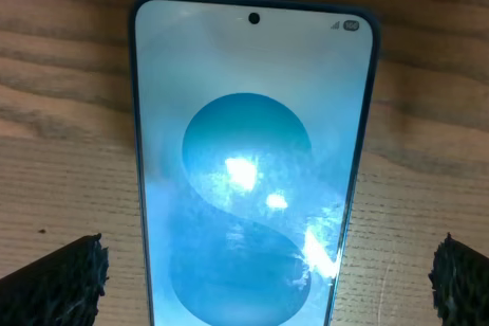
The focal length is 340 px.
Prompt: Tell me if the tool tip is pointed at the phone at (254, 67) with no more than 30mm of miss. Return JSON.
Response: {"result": false}

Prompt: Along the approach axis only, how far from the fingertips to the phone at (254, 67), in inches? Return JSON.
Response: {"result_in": 1.3}

